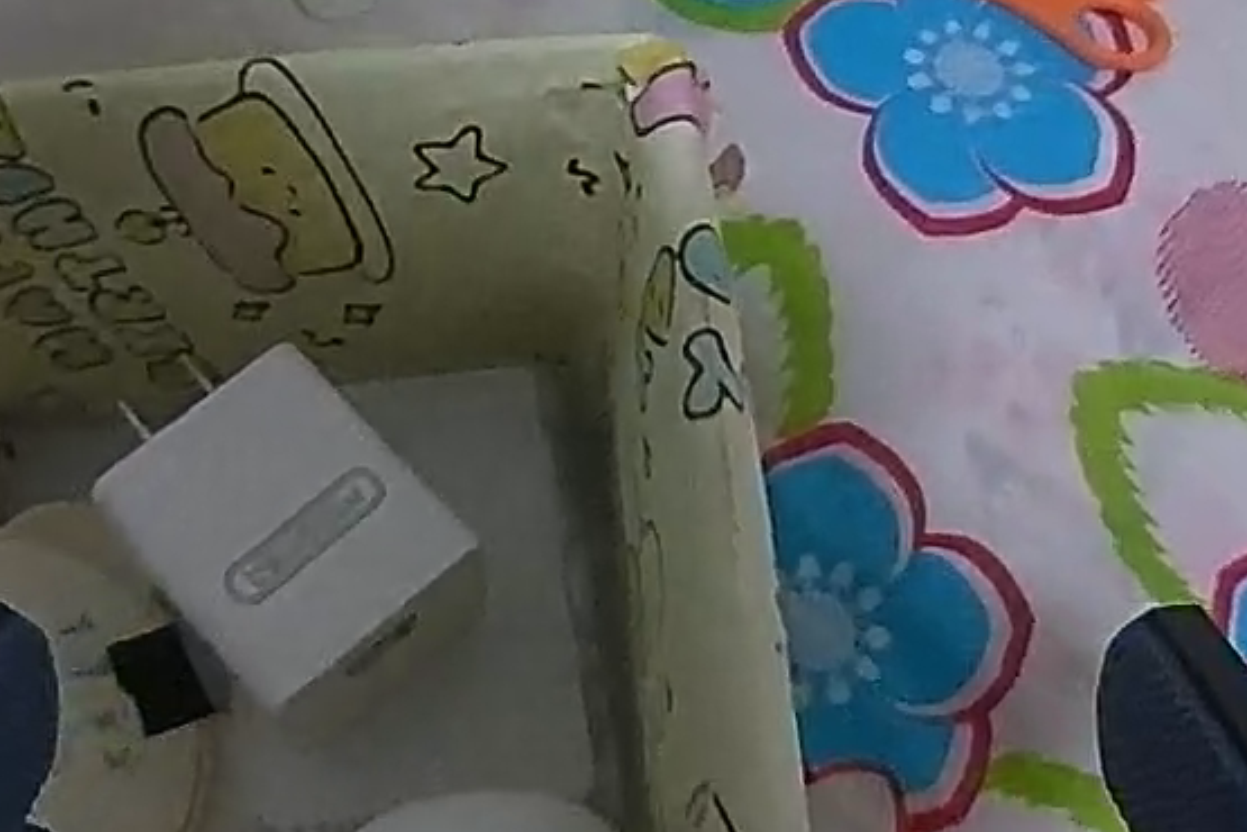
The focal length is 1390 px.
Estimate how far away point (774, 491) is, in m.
0.26
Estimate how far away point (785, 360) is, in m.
0.28
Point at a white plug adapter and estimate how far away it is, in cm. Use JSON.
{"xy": [266, 509], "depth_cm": 19.0}
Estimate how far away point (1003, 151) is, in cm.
30.4
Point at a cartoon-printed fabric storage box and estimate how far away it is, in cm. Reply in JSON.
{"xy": [41, 246], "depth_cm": 21.4}
